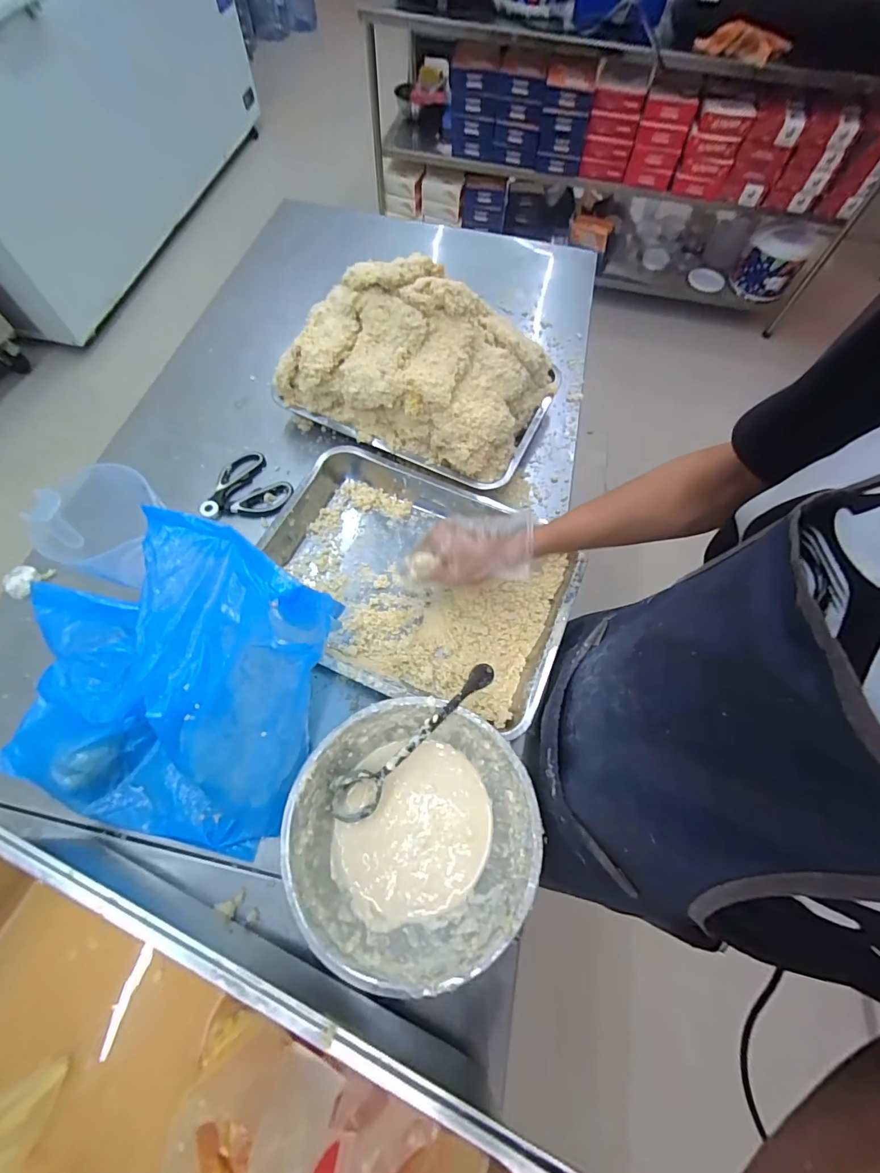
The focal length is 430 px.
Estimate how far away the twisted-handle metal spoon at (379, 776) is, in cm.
44.6
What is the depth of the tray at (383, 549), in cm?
54.8
